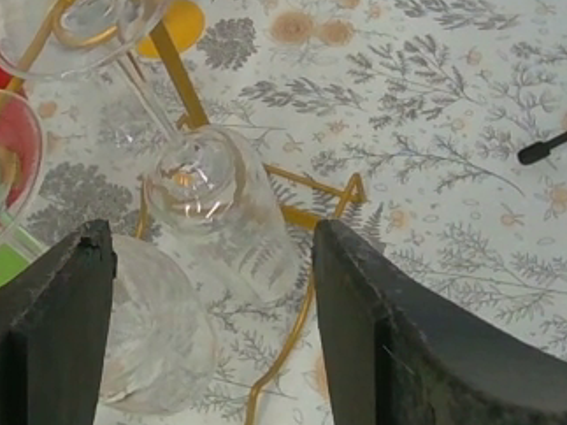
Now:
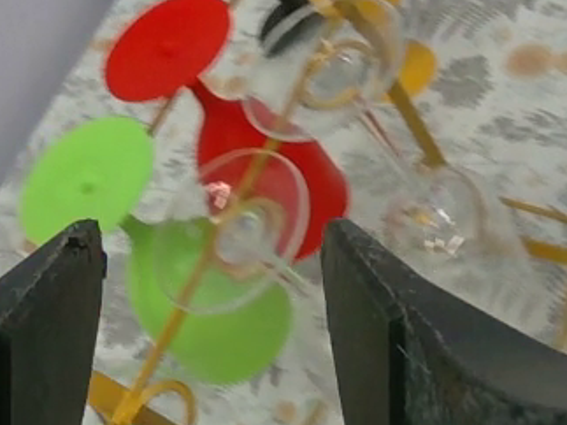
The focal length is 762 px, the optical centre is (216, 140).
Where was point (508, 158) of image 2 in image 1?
[266, 123]
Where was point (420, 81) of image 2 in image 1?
[187, 39]
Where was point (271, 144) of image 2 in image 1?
[12, 84]
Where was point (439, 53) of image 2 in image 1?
[208, 12]
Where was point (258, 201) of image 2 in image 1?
out of view
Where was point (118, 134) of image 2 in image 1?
out of view
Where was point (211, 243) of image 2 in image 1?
out of view
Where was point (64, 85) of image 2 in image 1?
out of view
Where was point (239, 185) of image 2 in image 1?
out of view
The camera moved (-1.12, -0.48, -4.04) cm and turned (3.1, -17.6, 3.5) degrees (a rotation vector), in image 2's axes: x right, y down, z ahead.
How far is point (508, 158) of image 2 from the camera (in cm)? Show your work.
Same point in image 1: (266, 123)
Lens distortion: small
Without the rotation = (266, 123) rotated by (-3.1, 17.6, -3.5) degrees = (514, 154)
Disparity in x = 514 - 508 = 6 px, too small to triangulate
Depth by eye ~ 64.0 cm
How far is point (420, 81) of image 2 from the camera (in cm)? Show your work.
Same point in image 1: (187, 39)
Lens distortion: small
Without the rotation = (187, 39) rotated by (-3.1, 17.6, -3.5) degrees = (420, 73)
Disparity in y = 73 - 81 = -8 px, too small to triangulate
Depth by eye ~ 73.0 cm
